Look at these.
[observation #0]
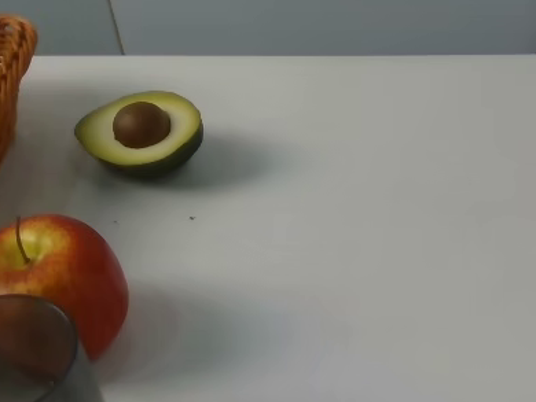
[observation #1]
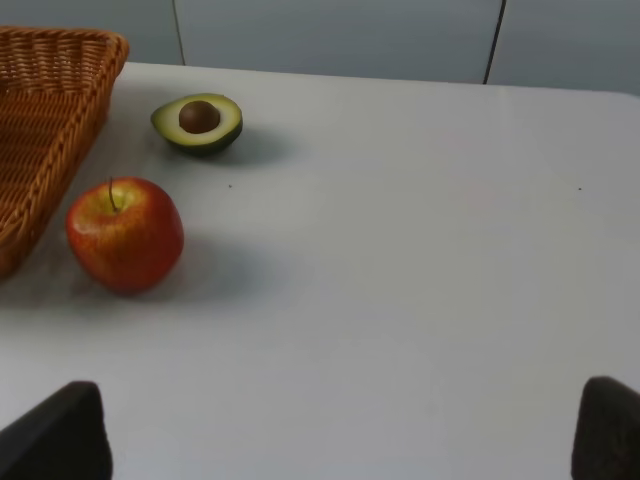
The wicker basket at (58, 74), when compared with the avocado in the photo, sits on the left.
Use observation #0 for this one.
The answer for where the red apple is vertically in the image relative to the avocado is down.
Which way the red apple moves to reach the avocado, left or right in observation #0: right.
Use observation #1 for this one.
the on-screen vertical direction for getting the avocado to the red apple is down
